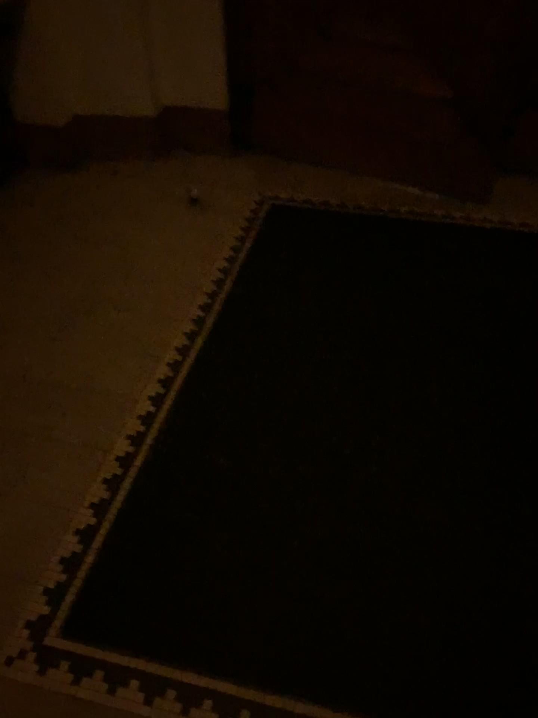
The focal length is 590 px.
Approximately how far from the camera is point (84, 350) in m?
1.98

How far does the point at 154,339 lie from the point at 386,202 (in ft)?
4.29

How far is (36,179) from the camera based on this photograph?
2.87 m

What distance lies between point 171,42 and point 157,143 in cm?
47

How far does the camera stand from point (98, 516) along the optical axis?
152 cm

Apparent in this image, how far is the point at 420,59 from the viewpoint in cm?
242

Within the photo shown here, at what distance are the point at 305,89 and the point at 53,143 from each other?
126cm

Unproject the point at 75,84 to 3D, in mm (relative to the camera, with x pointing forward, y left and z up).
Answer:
(2824, 917, 1274)

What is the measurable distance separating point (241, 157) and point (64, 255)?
3.65 feet

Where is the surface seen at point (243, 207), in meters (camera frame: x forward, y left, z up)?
(2.67, 0.11, 0.65)

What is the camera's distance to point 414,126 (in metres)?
2.60

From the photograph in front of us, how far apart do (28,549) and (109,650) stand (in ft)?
1.14

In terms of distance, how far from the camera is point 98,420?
1758 millimetres

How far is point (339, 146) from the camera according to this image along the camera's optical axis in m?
2.84

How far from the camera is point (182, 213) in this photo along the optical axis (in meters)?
2.63

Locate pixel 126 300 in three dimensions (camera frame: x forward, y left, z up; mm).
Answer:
(2180, 522, 189)

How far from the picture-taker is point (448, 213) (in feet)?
8.59
